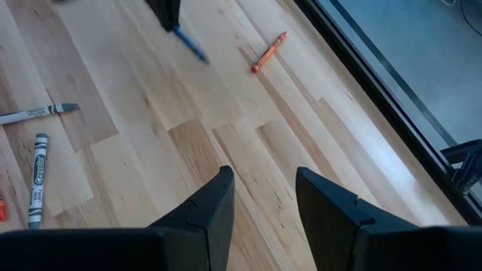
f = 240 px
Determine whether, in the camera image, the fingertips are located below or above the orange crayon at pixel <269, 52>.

below

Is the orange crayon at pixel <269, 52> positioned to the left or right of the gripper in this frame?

right

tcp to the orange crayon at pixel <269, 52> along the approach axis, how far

25.8 cm

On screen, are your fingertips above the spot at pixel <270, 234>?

yes

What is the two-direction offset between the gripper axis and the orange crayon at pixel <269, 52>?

2.2 cm right; 4.5 cm up

